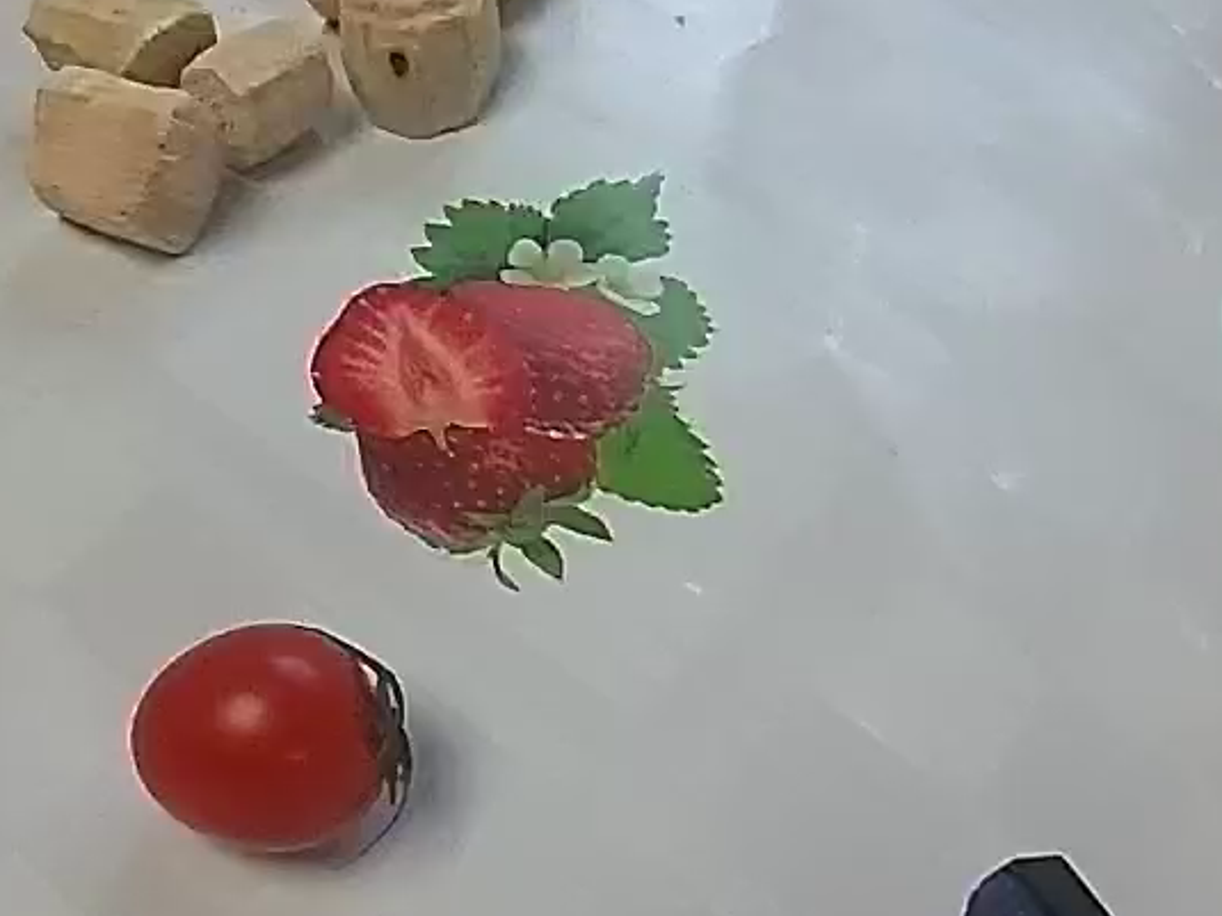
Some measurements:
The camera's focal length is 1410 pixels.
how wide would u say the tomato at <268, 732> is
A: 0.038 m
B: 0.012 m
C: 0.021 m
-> A
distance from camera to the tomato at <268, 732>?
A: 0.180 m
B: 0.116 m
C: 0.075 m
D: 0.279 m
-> A
